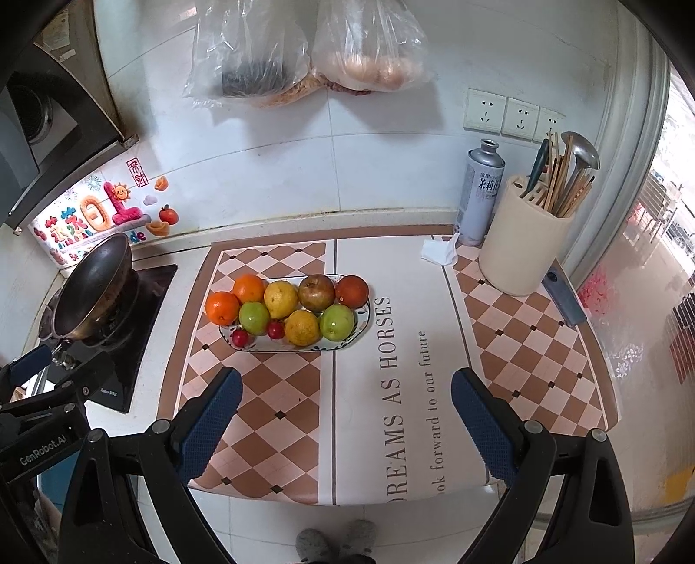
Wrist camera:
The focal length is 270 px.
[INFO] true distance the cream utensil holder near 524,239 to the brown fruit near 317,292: 37.1 centimeters
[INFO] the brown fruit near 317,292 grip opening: 6.1 centimeters
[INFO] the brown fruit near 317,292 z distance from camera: 44.0 centimeters
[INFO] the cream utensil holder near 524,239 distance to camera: 38.0 centimeters
